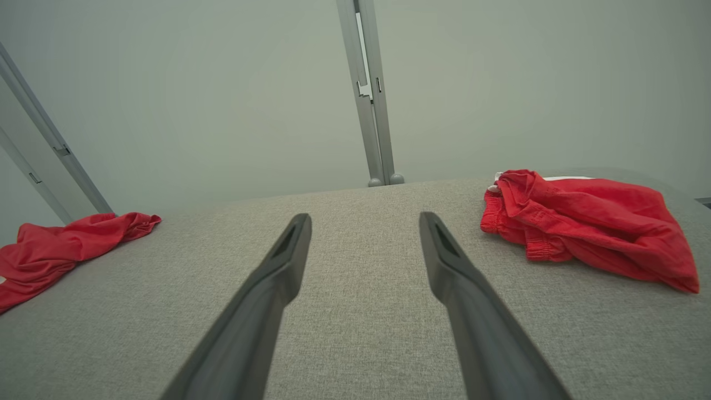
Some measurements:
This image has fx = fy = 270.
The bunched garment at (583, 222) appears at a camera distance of 22.8 cm.
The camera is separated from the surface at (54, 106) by 70.3 cm.
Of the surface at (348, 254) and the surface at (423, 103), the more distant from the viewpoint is the surface at (423, 103).
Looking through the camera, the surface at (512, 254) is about 26.1 cm away.
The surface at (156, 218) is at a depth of 47.3 cm.
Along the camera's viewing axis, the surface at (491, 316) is 6.6 cm out.
